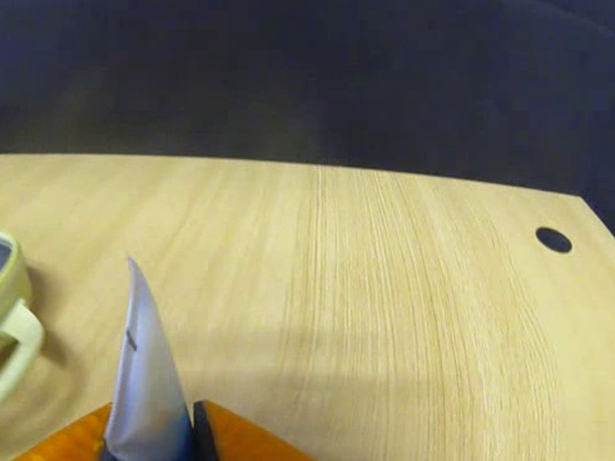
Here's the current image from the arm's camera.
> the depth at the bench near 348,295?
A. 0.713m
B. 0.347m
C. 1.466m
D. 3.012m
B. 0.347m
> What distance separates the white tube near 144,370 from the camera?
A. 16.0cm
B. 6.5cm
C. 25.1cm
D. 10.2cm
D. 10.2cm
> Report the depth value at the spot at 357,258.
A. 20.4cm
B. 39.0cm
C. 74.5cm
B. 39.0cm
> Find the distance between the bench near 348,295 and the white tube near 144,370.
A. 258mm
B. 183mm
A. 258mm
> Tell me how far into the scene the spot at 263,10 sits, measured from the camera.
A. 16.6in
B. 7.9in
A. 16.6in
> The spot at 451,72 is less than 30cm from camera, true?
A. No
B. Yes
A. No
